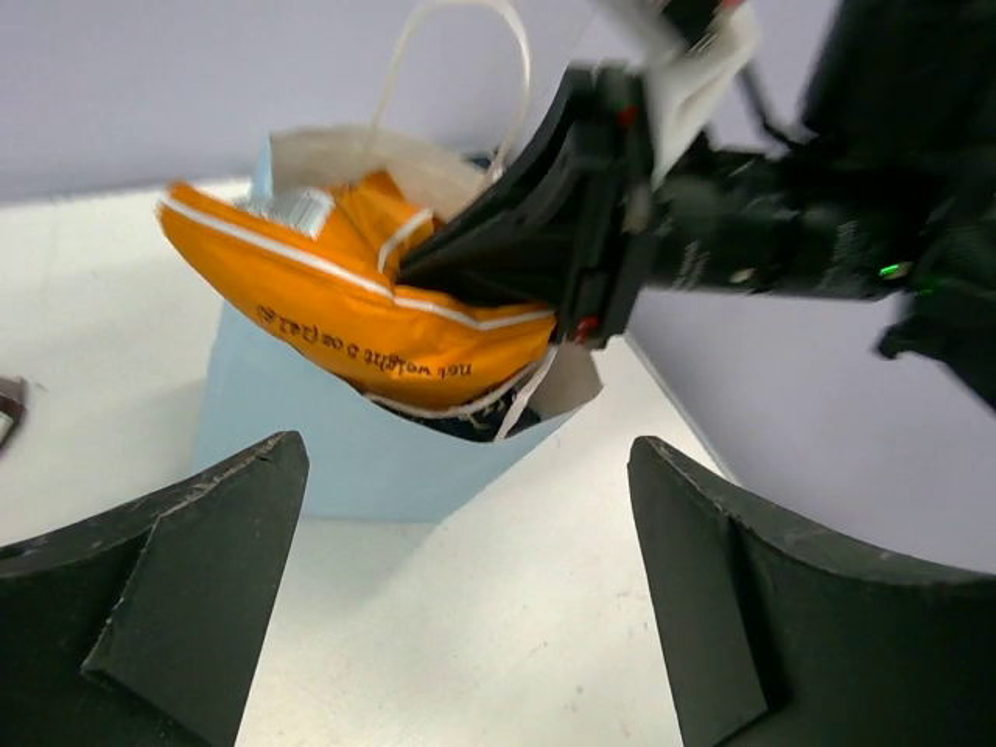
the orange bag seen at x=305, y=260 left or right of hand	left
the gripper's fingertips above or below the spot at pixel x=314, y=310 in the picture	below
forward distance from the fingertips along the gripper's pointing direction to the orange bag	4.2 in
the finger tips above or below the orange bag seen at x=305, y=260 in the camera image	below
